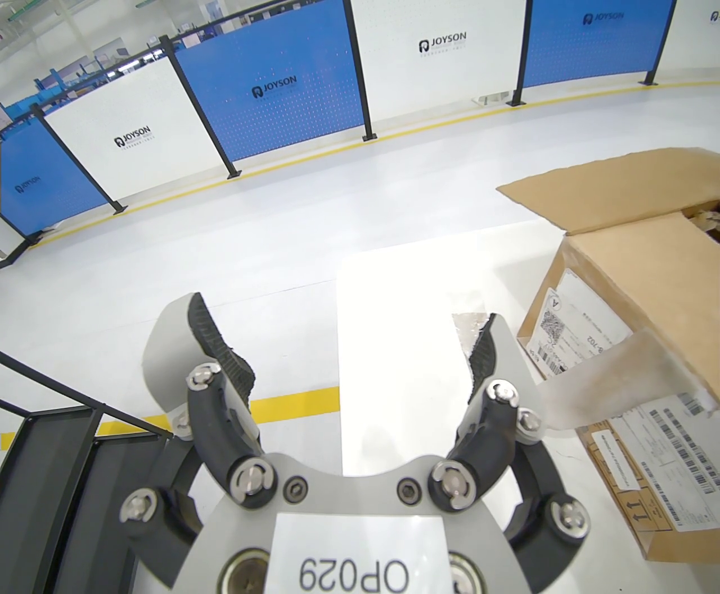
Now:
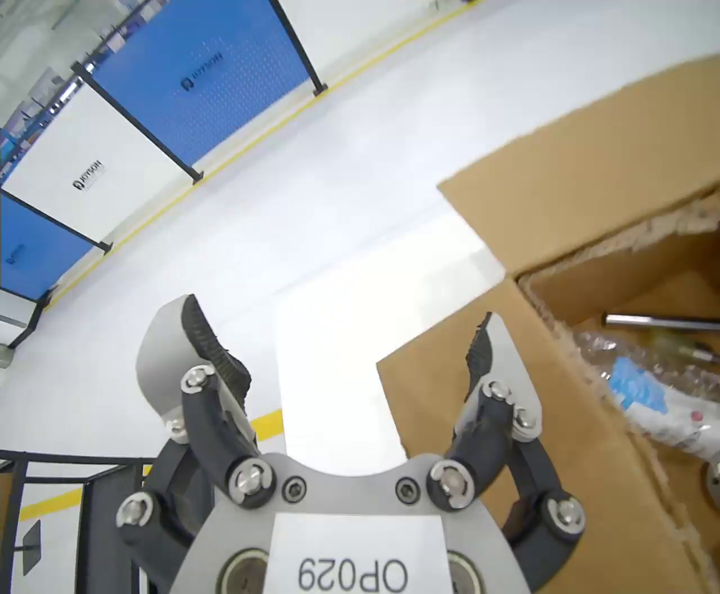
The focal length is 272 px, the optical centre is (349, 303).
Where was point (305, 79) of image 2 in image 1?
[359, 124]
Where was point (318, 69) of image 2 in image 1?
[372, 120]
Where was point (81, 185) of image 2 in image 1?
[121, 143]
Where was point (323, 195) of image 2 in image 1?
[352, 219]
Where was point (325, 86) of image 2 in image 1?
[374, 136]
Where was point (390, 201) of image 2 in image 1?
[414, 239]
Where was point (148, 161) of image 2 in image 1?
[194, 144]
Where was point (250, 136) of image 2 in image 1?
[295, 155]
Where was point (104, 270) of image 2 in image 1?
[109, 228]
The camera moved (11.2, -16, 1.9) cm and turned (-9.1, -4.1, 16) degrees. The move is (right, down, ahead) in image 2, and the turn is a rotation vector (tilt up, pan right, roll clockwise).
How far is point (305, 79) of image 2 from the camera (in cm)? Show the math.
Same point in image 1: (359, 124)
Lens distortion: too large to triangulate
Estimated depth ≈ 219.1 cm
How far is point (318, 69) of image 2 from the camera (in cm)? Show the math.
Same point in image 1: (372, 120)
Lens distortion: too large to triangulate
Estimated depth ≈ 216.3 cm
